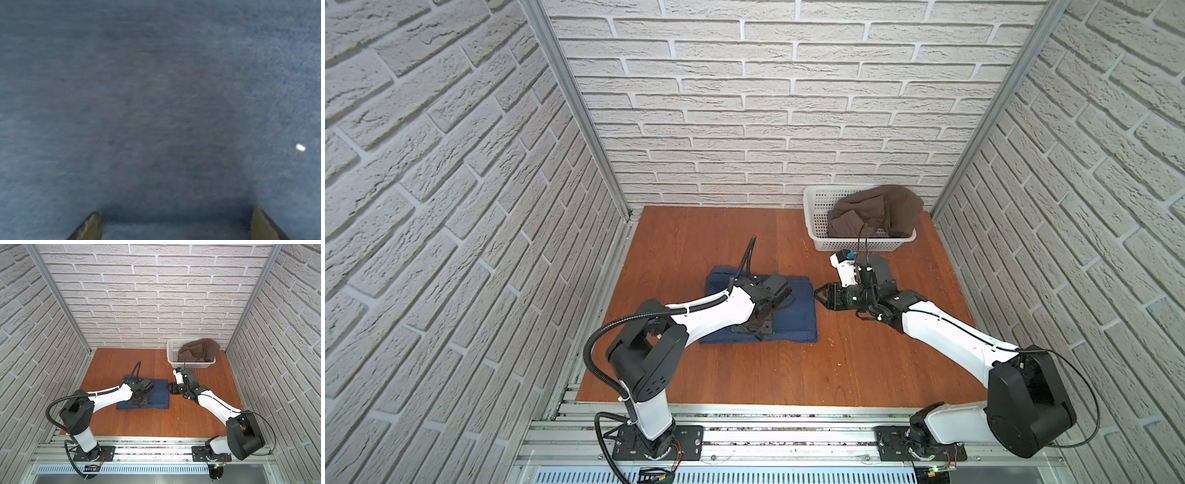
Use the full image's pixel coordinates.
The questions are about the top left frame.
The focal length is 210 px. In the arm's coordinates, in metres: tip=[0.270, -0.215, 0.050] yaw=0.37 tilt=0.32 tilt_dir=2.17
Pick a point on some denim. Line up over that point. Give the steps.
Denim: pixel (174, 70)
Spot straight below the gripper: (176, 210)
Offset right in the picture ≈ 0.000 m
Offset up in the picture ≈ 0.063 m
Picture right, in the arm's axes = (cos(yaw), sin(yaw)) = (cos(0.37), sin(0.37)) = (0.932, 0.362)
Picture up, in the arm's axes = (-sin(yaw), cos(yaw)) = (-0.362, 0.932)
Move = offset right * picture right + offset up * picture up = 0.000 * (0.932, 0.362) + 0.063 * (-0.362, 0.932) = (-0.023, 0.059) m
Goal = tip + move = (0.270, -0.215) + (-0.023, 0.059) = (0.247, -0.156) m
Length of the move = sqrt((-0.023)^2 + 0.059^2) = 0.063 m
Lined up already (within 0.02 m)? 0.063 >= 0.02, so no
